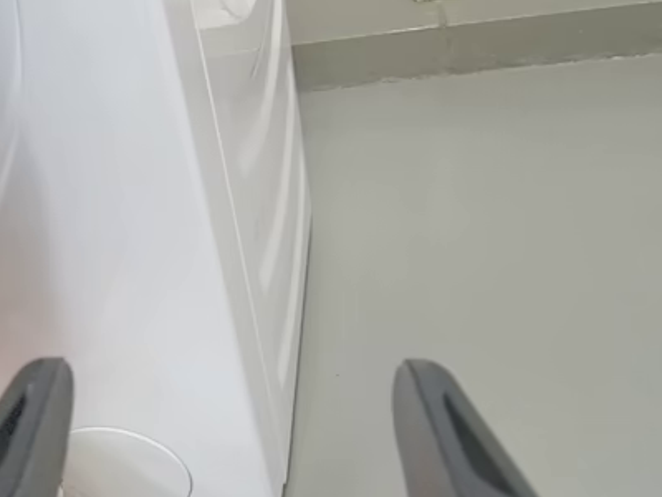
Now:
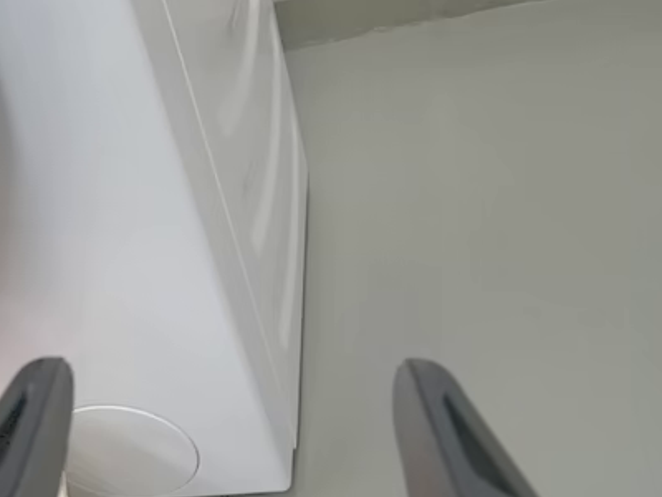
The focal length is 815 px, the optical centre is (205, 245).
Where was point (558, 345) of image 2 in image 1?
[546, 401]
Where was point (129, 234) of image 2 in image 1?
[147, 262]
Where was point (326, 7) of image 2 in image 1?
[340, 54]
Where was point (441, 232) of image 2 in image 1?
[437, 282]
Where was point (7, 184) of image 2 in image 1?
[34, 205]
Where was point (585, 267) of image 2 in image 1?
[575, 327]
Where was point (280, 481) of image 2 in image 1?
out of view
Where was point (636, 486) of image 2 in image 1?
out of view
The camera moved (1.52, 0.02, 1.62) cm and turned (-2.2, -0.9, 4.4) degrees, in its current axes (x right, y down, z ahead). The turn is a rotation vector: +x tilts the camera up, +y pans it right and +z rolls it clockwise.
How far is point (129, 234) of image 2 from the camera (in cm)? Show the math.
Match in image 1: (147, 262)
Lens distortion: small
Corrected for the turn = (147, 262) rotated by (2.2, 0.9, -4.4) degrees = (160, 235)
Disparity in x = 160 − 129 = 31 px
Pixels from centre = 160 − 205 = -45 px
Depth = (focal length × move right − pixels from centre × move ahead) ÷ disparity = (815 × 1.52 − (-45) × 1.62) ÷ 31 = (1238.8 − (-72.9)) ÷ 31 = 1311.7 ÷ 31 = 42.3 cm
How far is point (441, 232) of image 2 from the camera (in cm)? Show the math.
Match in image 1: (437, 282)
Lens distortion: small
Corrected for the turn = (437, 282) rotated by (2.2, 0.9, -4.4) degrees = (452, 232)
Disparity in x = 452 − 441 = 11 px
Pixels from centre = 452 − 205 = 247 px
Depth = (focal length × move right − pixels from centre × move ahead) ÷ disparity = (815 × 1.52 − 247 × 1.62) ÷ 11 = (1238.8 − 400.14) ÷ 11 = 838.66 ÷ 11 = 76.2 cm
